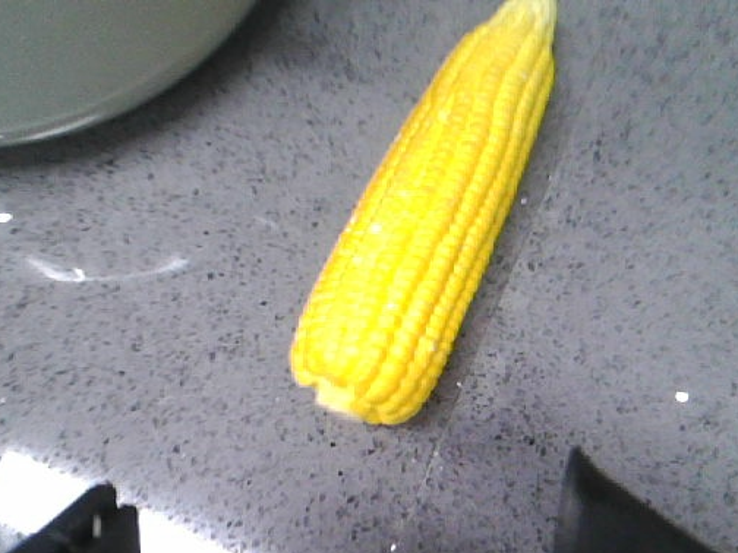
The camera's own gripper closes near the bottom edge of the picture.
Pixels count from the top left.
the corn near (399, 281) lateral displacement from the fingertips (cm) = right by 1.8
the corn near (399, 281) vert. offset from the gripper's centerline, wrist cam (cm) = up by 0.6
the corn near (399, 281) camera depth (cm) = 22.8
